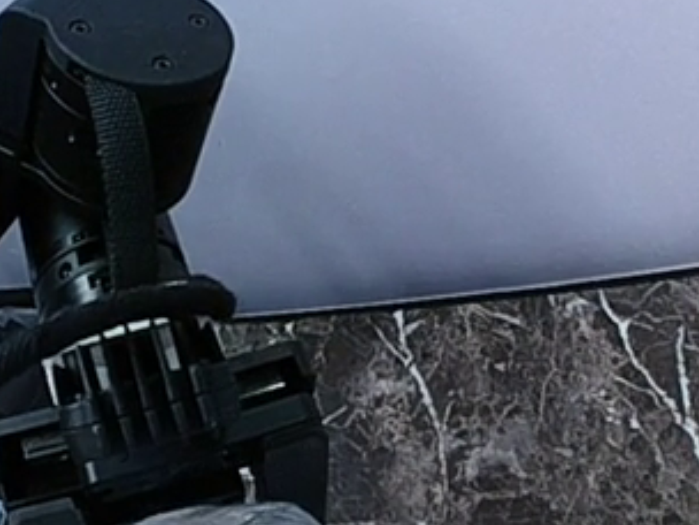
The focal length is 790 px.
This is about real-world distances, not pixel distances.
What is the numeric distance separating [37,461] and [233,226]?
402 mm

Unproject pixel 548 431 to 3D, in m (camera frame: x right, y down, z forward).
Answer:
(0.135, 0.113, 0.513)

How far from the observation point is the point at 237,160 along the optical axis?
22.02 inches

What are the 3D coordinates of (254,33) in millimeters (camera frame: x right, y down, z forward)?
(-60, -149, 495)

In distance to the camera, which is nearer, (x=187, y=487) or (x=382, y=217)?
(x=187, y=487)

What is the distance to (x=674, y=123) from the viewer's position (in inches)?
22.11

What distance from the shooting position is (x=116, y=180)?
0.676 feet

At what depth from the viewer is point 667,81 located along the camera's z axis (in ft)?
1.765

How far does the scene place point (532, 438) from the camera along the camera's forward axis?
51.0 centimetres

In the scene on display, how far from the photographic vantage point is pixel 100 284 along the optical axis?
0.236 m

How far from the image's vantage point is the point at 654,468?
0.483m

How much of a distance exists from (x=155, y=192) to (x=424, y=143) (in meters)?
0.350

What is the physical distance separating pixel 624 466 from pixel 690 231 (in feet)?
0.787

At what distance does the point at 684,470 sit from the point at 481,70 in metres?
0.299

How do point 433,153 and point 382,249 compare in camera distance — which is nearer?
point 433,153

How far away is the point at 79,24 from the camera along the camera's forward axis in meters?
0.208

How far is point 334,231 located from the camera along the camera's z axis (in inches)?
23.96

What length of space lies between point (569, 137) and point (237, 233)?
26.2cm

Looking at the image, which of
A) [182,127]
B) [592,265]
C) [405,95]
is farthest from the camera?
[592,265]

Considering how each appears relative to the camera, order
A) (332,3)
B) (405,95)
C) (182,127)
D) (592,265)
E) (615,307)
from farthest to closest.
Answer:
1. (592,265)
2. (615,307)
3. (405,95)
4. (332,3)
5. (182,127)

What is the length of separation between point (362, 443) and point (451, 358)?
0.314ft

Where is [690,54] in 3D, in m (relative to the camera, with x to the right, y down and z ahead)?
(0.252, -0.144, 0.524)
